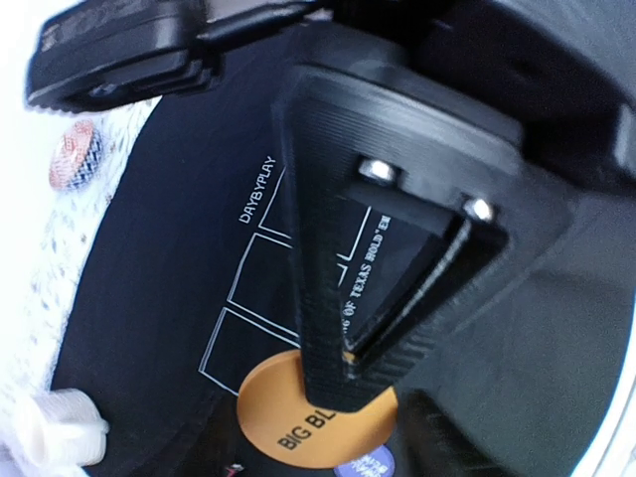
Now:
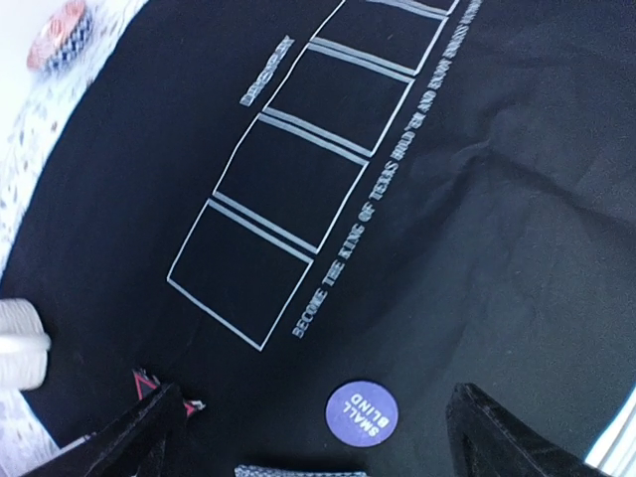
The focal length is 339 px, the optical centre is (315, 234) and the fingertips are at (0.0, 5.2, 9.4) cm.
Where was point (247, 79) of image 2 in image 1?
[242, 198]
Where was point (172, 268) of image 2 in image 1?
[203, 362]
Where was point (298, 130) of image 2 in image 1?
[288, 246]
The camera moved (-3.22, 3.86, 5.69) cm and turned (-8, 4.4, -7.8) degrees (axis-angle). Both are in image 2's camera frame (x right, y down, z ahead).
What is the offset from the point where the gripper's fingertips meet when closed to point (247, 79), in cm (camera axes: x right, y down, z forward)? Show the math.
In image 1: (242, 198)
Lens distortion: too large to triangulate
Depth: about 26.3 cm
Right of the camera: about -5.7 cm
Down from the camera: about -13.1 cm
From the fingertips = (right, down, depth) - fingertips = (-5.7, -13.1, 26.3) - (0.0, 5.2, 9.4) = (-5.7, -18.3, 16.9) cm
Would the fingertips close on that exact spot? no
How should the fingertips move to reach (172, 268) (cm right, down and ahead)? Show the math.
In image 1: (203, 362)
Lens distortion: too large to triangulate
Depth: about 24.7 cm
Right of the camera: about -11.1 cm
Down from the camera: about 2.7 cm
From the fingertips = (right, down, depth) - fingertips = (-11.1, 2.7, 24.7) - (0.0, 5.2, 9.4) = (-11.1, -2.5, 15.3) cm
Would the fingertips close on that exact spot? no
